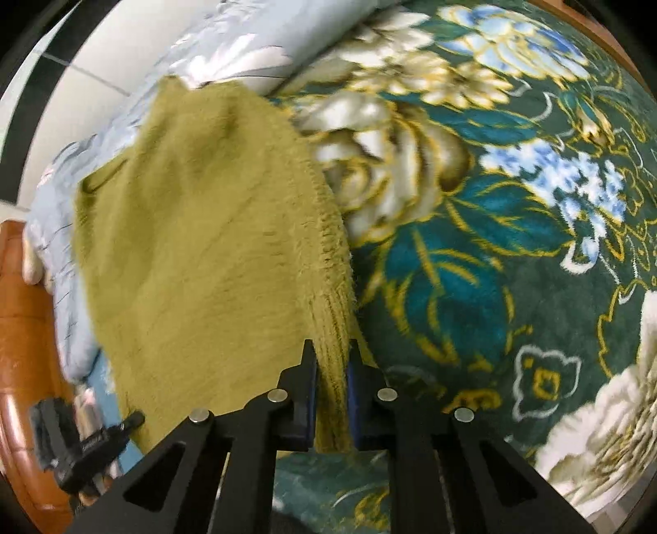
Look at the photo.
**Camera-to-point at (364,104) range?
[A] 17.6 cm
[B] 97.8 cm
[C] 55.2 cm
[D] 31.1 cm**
A

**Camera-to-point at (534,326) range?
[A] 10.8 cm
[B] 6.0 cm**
A

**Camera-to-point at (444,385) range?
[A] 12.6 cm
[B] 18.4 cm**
A

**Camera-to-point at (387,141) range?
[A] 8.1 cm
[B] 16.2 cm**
B

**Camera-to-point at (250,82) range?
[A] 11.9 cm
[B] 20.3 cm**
B

